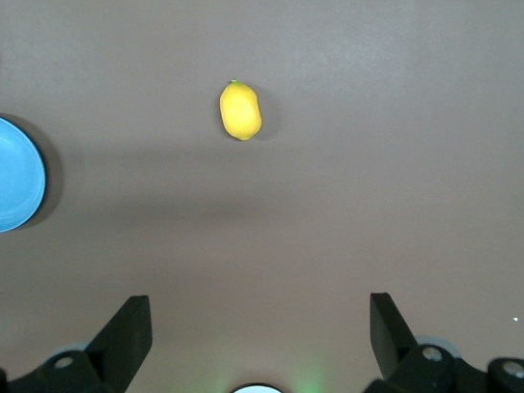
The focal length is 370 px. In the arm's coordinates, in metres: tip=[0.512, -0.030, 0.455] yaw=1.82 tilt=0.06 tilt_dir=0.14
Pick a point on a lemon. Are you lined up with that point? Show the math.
Lemon: at (239, 108)
Going straight down, the gripper lands at: (278, 150)
Error right in the image ~ -0.053 m
Error up in the image ~ 0.069 m
Image right, in the arm's axes = (cos(yaw), sin(yaw)) = (cos(1.82), sin(1.82)) = (-0.247, 0.969)
Image up, in the arm's axes = (-sin(yaw), cos(yaw)) = (-0.969, -0.247)
Move = error right * image right + error up * image up = -0.053 * (-0.247, 0.969) + 0.069 * (-0.969, -0.247) = (-0.054, -0.068) m
New position = tip + move = (0.512, -0.030) + (-0.054, -0.068) = (0.458, -0.098) m
Length of the move = sqrt((-0.054)**2 + (-0.068)**2) = 0.087 m
Lined up (within 0.02 m)? 0.087 >= 0.02, so no
